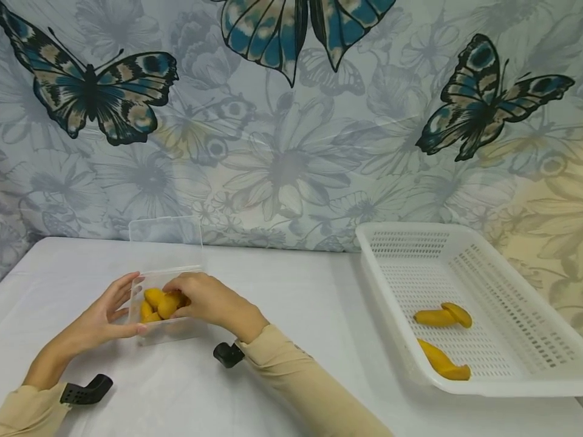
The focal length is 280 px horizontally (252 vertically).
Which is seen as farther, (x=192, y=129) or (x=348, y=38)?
(x=192, y=129)

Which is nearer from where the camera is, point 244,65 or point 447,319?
point 244,65

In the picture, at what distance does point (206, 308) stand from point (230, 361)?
0.085 metres

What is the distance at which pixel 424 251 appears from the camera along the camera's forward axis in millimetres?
681

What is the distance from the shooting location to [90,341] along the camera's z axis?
14.16 inches

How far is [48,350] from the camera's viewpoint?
336 millimetres

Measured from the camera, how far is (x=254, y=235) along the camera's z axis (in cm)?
61.6

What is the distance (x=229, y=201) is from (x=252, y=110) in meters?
0.194

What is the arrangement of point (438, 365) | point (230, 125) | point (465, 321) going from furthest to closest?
1. point (465, 321)
2. point (438, 365)
3. point (230, 125)

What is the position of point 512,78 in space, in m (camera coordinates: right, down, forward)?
(0.314, -0.225, 0.457)

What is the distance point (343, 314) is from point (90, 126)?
1.884 ft

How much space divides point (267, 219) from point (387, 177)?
23.3 centimetres

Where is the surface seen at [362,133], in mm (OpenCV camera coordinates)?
(106, -145, 455)

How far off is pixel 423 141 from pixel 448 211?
264mm

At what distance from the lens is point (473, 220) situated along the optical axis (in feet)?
2.271

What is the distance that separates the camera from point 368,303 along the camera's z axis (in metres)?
0.588

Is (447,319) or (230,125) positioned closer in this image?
(230,125)

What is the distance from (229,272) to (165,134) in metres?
0.329

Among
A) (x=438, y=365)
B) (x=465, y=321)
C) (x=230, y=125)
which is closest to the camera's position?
(x=230, y=125)

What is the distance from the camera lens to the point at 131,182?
0.517 meters

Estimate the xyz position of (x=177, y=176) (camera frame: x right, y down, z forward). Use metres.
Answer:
(-0.216, -0.088, 0.513)

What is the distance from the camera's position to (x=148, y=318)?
43.2cm

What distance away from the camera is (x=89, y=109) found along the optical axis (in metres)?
0.403
